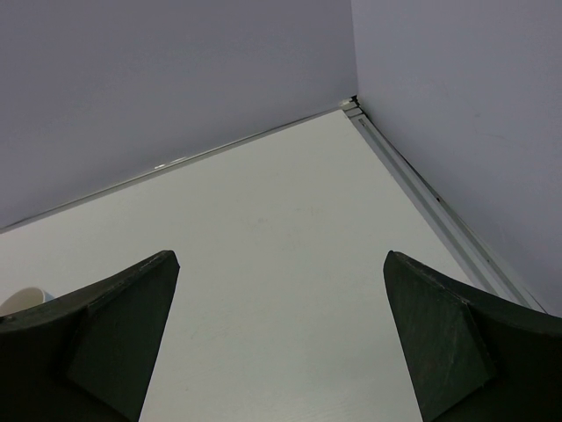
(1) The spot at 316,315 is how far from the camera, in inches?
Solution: 18 inches.
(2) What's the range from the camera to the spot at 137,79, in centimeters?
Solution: 66 centimeters.
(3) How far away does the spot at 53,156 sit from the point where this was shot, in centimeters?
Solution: 72 centimeters.
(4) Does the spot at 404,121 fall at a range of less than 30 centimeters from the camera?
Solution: No.
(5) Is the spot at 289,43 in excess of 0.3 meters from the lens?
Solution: Yes.
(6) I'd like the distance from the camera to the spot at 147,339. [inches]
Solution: 5 inches.
